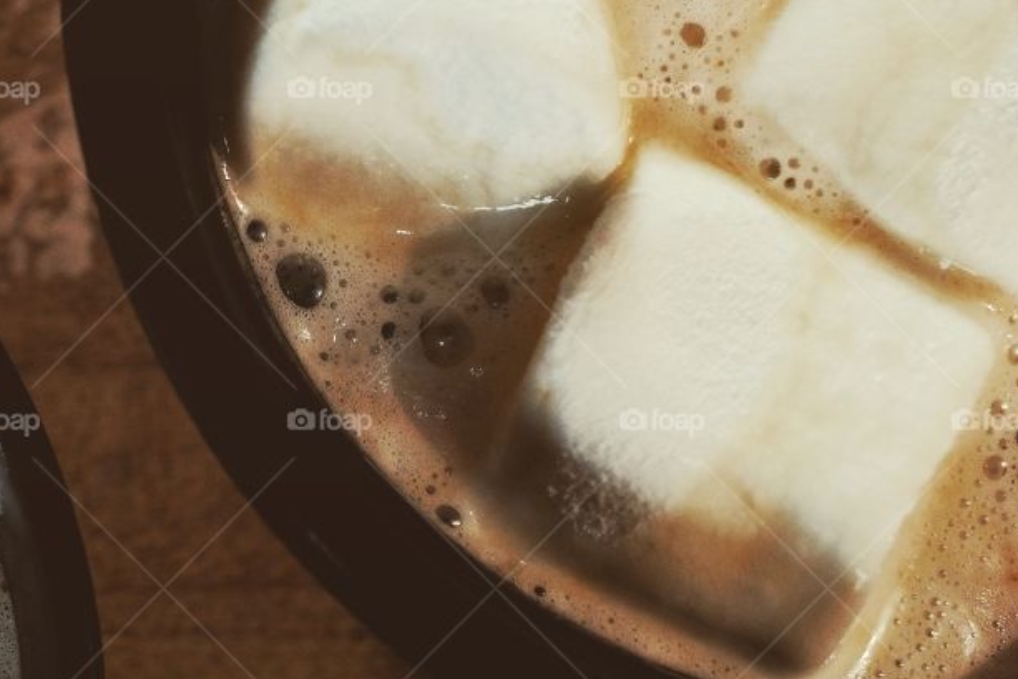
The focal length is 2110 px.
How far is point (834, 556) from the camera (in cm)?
13.2
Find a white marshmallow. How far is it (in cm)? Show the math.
Position in the image: (744, 405)
Edges: (640, 156), (844, 625)
Span in the image = sqrt((844 - 640)^2 + (625 - 156)^2) = 511 px
Physical span ≈ 3.2 cm
Distance from the camera = focal length * physical span / span in the image = 2110 * 3.2 / 511 = 13.2 cm
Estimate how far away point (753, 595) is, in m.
0.133
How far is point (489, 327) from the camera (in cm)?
13.4
